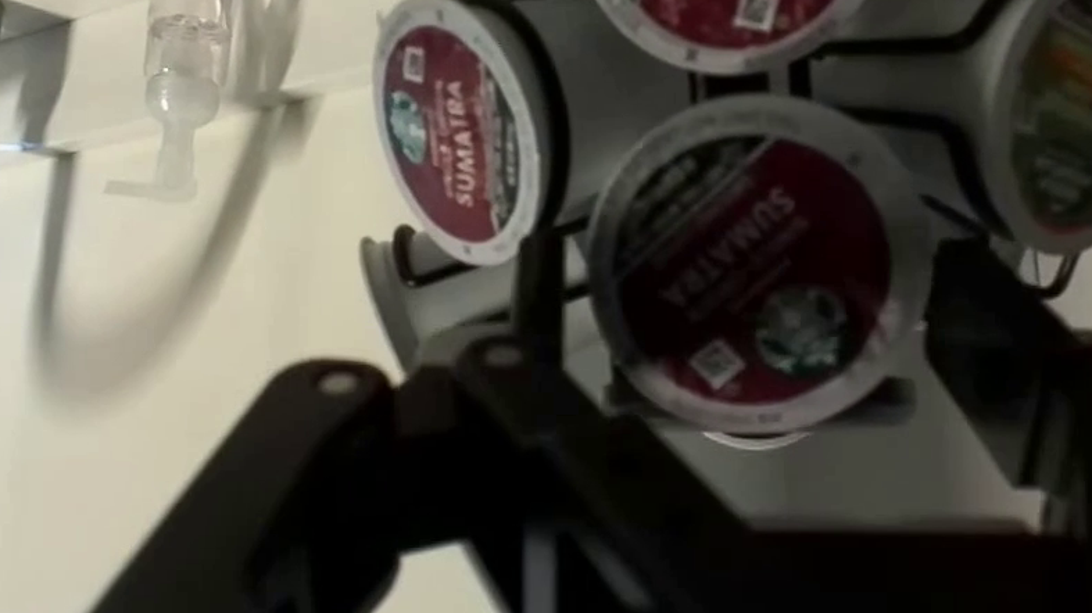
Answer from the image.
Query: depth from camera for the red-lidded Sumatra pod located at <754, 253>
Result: ~0.15 m
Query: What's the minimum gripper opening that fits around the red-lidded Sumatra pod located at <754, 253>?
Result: ~0.05 m
